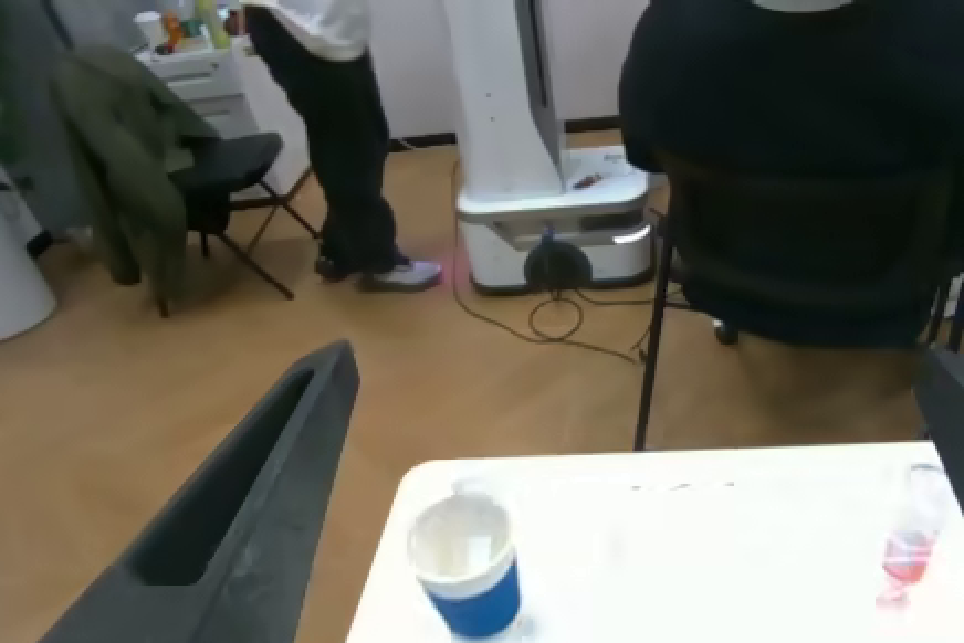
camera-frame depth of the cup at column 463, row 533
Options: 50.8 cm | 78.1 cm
50.8 cm

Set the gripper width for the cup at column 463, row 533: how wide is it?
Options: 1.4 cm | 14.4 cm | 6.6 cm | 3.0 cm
6.6 cm

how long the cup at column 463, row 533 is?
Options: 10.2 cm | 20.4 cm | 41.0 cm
10.2 cm

